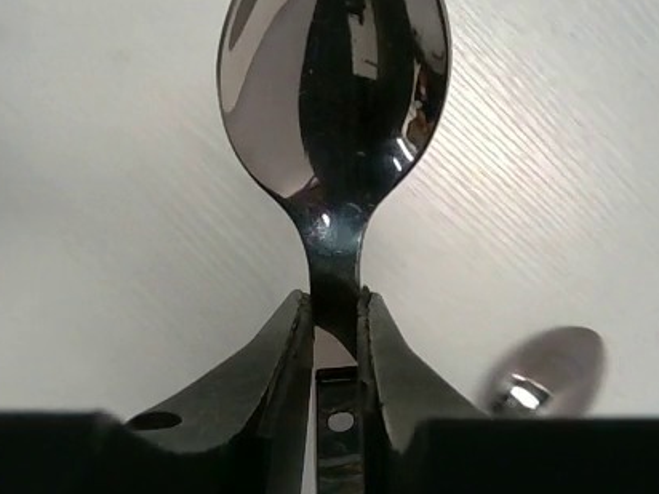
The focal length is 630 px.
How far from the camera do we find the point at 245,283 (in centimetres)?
27.9

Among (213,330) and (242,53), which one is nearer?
(242,53)

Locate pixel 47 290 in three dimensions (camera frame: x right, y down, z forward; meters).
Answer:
(-0.126, 0.019, 0.286)

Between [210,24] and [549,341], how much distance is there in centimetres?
20.1

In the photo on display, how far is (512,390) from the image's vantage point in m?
0.271

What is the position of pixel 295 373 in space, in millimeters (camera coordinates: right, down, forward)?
(-6, 21, 106)

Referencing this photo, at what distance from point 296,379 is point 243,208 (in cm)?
17.8

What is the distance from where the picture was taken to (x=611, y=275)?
10.54 inches

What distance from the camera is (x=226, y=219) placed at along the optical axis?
10.94 inches

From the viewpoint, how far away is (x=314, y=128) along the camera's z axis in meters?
0.127

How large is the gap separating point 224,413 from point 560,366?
0.221 m

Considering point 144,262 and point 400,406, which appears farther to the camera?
point 144,262

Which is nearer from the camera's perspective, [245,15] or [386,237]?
[245,15]

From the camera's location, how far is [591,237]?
0.267m

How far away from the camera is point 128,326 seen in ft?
0.935

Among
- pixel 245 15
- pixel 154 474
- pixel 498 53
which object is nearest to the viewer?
pixel 154 474

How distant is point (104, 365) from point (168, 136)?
0.350 feet

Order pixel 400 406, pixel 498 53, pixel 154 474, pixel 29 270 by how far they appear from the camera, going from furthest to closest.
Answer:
1. pixel 29 270
2. pixel 498 53
3. pixel 400 406
4. pixel 154 474

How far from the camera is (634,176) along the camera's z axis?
264mm

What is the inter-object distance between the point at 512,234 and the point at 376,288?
64 mm

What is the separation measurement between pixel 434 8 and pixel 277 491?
0.094m

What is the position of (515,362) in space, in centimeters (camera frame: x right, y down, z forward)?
(8.2, 5.1, 27.1)

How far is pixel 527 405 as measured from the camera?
270 mm
